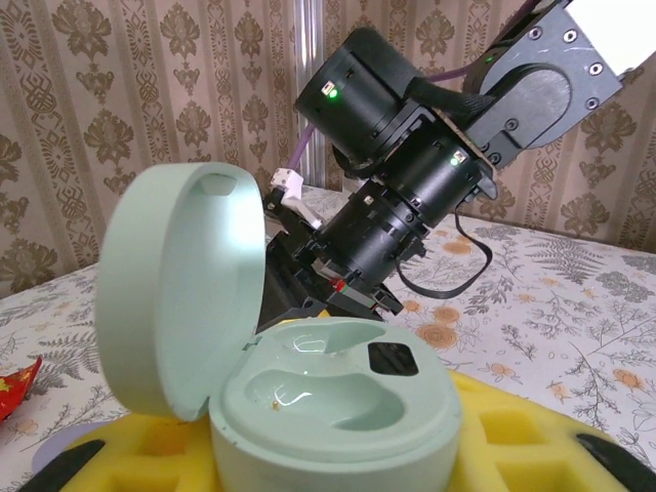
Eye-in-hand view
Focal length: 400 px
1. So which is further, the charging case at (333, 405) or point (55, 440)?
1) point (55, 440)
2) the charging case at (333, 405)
1) point (55, 440)
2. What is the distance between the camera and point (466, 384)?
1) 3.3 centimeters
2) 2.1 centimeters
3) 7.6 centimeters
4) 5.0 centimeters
3) 7.6 centimeters
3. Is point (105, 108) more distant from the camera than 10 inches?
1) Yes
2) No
1) Yes
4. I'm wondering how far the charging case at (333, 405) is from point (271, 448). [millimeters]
14 millimeters
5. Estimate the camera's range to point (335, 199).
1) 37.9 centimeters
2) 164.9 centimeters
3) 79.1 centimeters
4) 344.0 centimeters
3) 79.1 centimeters
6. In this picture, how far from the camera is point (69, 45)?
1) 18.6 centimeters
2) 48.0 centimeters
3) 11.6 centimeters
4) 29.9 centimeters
2) 48.0 centimeters
